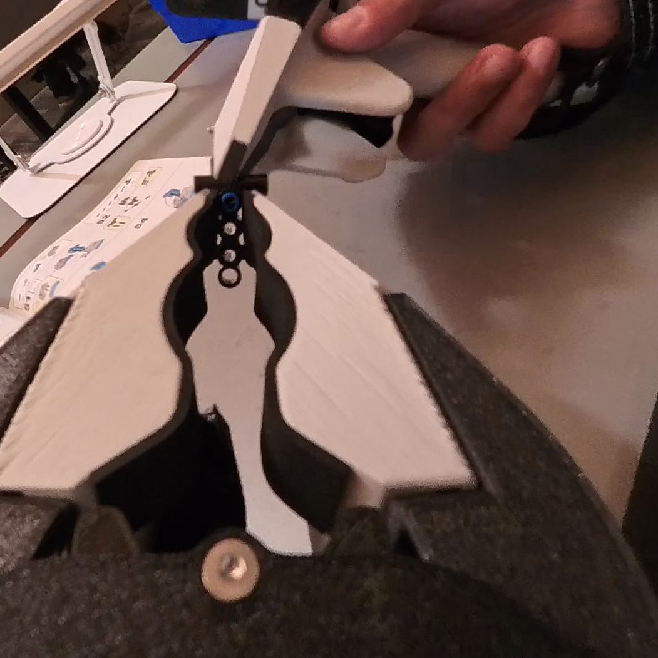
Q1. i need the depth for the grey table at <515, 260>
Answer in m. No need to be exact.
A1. about 0.24m

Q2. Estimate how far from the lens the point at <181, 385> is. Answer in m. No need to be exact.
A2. about 0.08m

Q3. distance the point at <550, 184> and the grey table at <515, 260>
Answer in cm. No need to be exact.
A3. about 5cm

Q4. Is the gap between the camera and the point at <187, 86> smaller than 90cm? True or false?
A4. true

